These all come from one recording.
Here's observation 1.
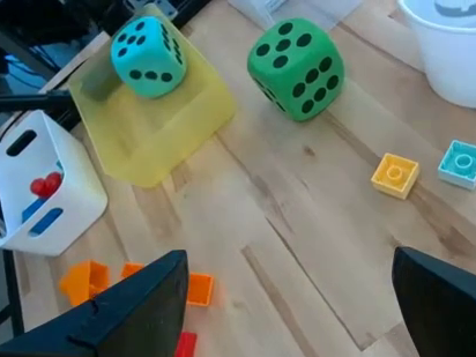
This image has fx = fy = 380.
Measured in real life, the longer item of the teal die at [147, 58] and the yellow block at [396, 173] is the teal die.
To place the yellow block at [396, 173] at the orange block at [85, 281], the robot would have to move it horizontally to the left in the image.
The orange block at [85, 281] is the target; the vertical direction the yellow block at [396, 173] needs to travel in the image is down.
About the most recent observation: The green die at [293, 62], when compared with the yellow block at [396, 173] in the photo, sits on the left.
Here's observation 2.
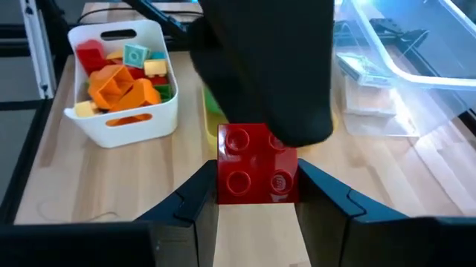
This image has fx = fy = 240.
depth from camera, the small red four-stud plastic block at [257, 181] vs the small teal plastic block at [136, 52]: closer
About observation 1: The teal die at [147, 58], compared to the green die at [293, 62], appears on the left side in the image.
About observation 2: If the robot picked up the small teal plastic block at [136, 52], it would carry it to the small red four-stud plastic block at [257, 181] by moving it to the right in the frame.
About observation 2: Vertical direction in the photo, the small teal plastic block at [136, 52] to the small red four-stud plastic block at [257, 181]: down.
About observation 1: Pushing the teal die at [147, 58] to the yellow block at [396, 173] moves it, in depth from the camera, closer
